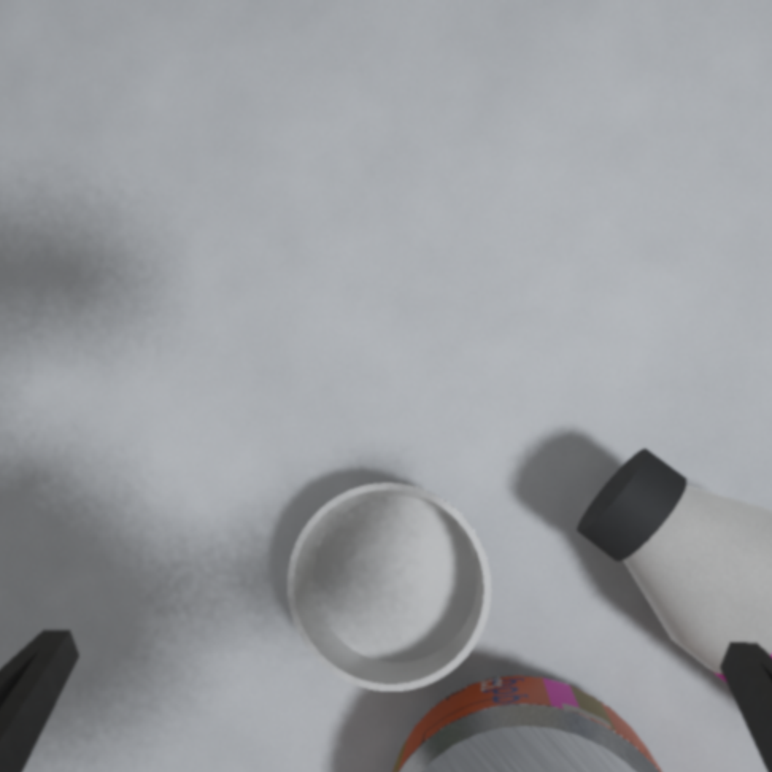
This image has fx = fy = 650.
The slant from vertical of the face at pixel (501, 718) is 45 deg.
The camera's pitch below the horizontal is 78 deg.
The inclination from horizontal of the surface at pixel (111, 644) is 0 deg.
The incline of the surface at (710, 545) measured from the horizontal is 22 deg.
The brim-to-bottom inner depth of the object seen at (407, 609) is 1.5 cm.
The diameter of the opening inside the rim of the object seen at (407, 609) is 5.7 cm.
